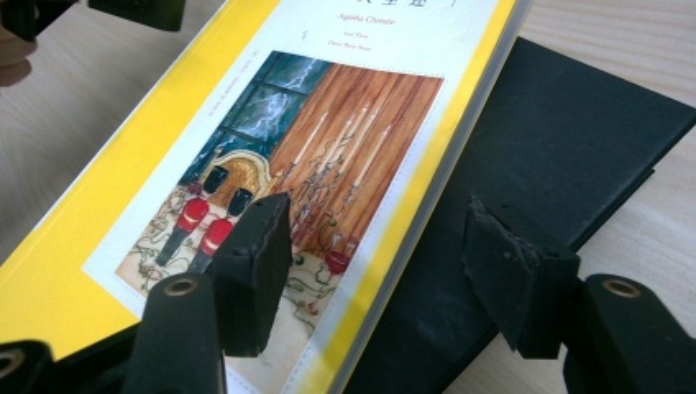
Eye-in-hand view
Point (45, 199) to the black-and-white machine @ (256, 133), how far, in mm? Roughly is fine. No black-and-white machine in view, so I can't say.
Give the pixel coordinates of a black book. (565, 138)
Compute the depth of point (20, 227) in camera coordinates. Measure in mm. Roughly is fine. Around 249 mm.
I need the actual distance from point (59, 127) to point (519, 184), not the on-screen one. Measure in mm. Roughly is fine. Somewhere around 334 mm.
